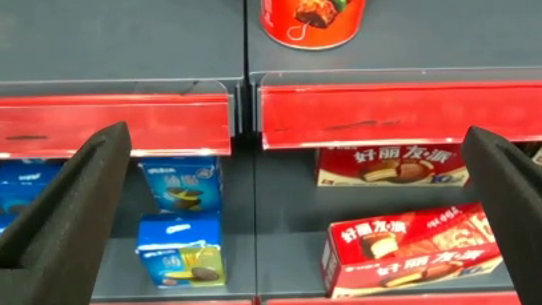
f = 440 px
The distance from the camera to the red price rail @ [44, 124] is 26.3 cm.
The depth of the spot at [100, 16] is 30.0 cm.
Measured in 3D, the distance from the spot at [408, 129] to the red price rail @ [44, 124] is 23.3 cm.
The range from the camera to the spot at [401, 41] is 29.6 cm.
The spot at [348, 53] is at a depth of 28.9 cm.
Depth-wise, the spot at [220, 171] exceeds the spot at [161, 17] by 32.1 cm.
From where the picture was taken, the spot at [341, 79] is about 28.2 cm away.
